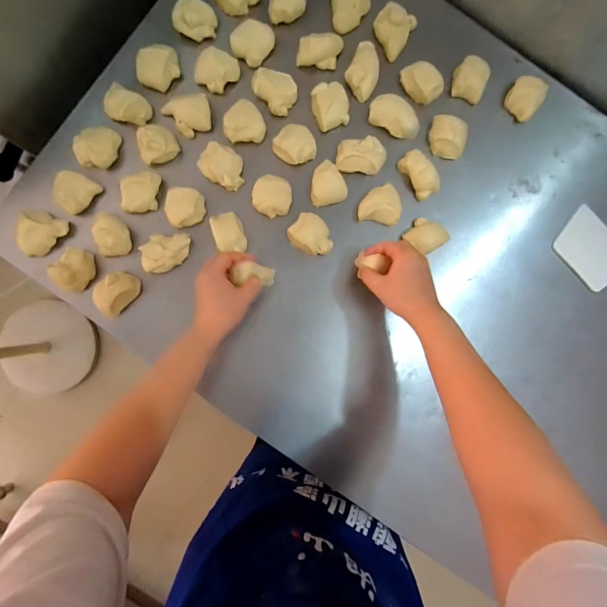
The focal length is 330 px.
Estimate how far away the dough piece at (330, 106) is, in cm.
54.2
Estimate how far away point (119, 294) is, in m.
0.498
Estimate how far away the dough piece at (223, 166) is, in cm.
53.5
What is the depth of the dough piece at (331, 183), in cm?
53.7
